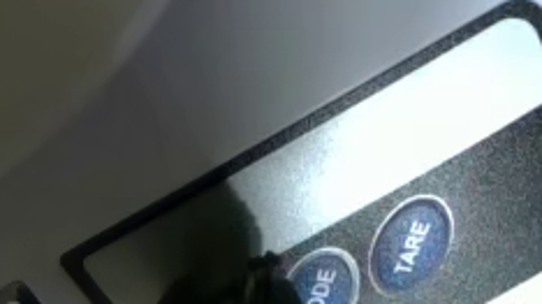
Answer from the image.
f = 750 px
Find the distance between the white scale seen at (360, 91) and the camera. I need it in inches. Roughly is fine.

4 in

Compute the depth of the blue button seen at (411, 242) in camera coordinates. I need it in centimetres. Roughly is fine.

10 cm

